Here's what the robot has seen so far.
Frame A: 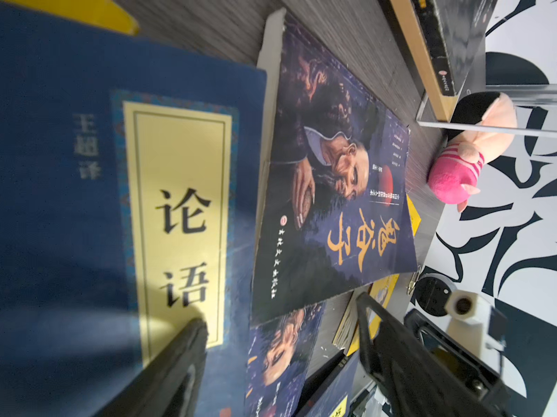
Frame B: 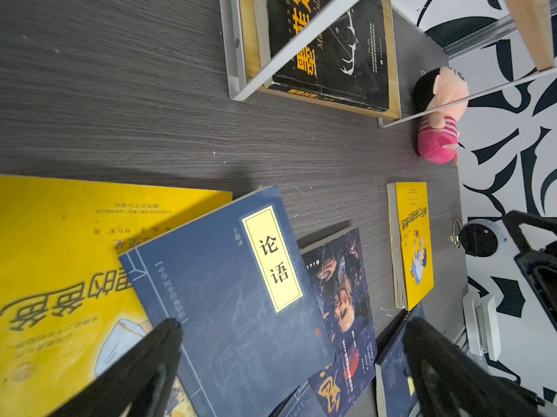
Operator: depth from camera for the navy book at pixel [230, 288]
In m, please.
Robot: 0.204 metres
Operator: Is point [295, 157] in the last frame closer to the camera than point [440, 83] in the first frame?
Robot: No
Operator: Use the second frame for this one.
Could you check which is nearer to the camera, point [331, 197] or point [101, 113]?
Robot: Point [101, 113]
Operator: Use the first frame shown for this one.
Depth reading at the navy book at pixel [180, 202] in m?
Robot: 0.079 metres
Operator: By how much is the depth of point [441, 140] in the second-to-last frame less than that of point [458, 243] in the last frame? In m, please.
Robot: 0.218 metres
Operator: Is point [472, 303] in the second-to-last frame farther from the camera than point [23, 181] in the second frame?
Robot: Yes
